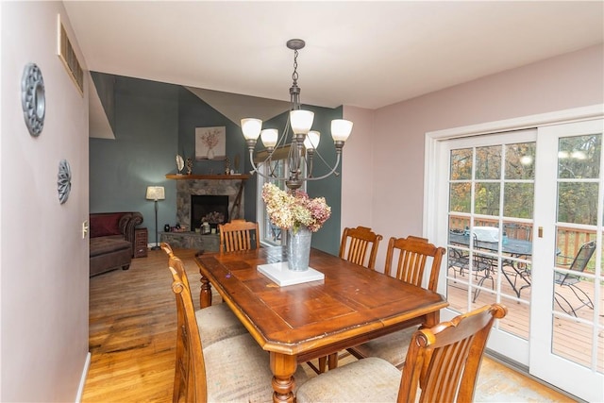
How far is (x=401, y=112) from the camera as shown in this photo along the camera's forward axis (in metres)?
3.24

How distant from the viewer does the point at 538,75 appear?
218 centimetres

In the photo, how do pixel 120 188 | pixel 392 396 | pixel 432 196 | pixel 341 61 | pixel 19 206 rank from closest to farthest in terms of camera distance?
pixel 19 206
pixel 392 396
pixel 341 61
pixel 432 196
pixel 120 188

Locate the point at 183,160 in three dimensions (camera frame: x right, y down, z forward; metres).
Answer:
(-2.63, -0.90, 6.77)

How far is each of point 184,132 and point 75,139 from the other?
5.30 meters

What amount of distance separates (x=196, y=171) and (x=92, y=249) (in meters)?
2.92

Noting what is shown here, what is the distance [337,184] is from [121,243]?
3.57 m

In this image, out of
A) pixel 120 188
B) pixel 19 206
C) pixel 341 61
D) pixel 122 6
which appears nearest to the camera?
pixel 19 206

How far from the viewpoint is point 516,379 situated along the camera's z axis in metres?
2.21

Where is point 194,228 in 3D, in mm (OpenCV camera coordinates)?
(-2402, 614, 6828)

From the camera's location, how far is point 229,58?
7.14 feet

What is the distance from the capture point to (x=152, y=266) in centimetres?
507

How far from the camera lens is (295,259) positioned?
190 centimetres

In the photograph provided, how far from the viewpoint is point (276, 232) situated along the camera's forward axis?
18.0 ft

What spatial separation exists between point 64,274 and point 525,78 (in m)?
3.23

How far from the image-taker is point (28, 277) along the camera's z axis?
42.1 inches

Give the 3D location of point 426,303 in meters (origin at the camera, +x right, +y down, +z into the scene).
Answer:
(0.63, 0.52, 1.55)

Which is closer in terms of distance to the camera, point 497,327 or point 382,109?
point 497,327

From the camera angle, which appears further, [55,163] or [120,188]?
[120,188]

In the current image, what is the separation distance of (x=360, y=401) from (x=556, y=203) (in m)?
1.97

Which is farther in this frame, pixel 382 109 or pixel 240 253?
pixel 382 109

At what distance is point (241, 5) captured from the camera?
1.53 metres

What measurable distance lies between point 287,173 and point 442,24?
3.46 meters
